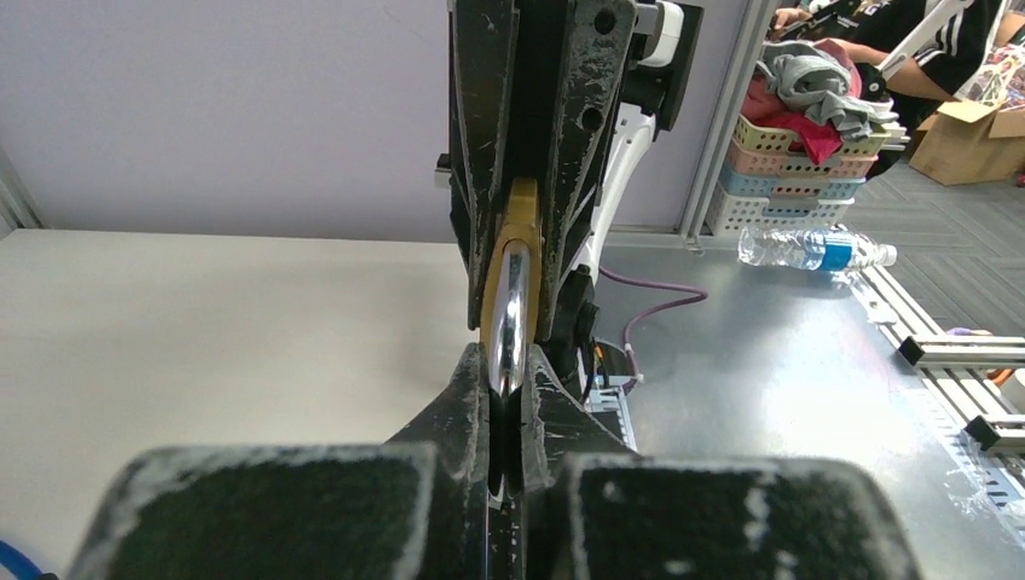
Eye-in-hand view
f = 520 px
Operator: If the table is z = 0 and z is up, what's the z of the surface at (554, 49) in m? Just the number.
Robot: 0.402
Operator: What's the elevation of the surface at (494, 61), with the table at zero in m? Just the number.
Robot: 0.399
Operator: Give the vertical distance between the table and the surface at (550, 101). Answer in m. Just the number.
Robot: 0.385
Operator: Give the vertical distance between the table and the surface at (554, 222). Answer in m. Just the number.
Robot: 0.355
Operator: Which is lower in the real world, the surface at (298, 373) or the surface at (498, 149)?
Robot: surface at (298, 373)
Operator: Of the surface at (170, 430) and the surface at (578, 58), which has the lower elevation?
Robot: surface at (170, 430)
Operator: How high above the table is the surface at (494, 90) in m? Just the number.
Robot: 0.390
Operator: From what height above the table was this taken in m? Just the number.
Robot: 0.453
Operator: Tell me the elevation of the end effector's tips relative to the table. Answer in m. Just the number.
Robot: 0.344
